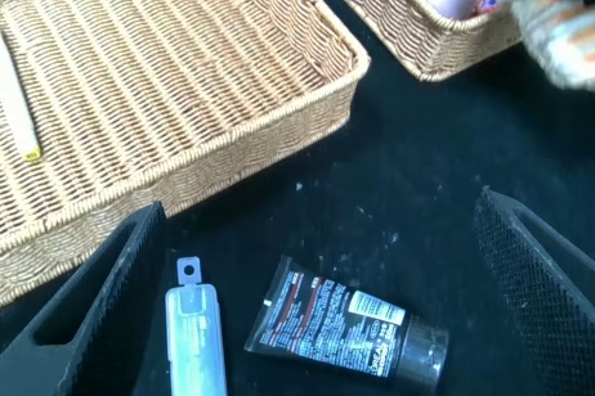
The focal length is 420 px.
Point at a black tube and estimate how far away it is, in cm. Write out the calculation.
Location: (325, 323)
Edge pixels: (264, 302), (439, 375)
Size in pixels = √((439 − 264)² + (375 − 302)²) = 190 px
Physical size ≈ 12.7 cm
Distance from the camera = focal length × physical size / size in pixels = 420 × 12.7 / 190 = 28.1 cm
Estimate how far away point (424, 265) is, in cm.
33.5
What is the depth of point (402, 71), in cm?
42.3
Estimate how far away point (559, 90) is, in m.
0.430
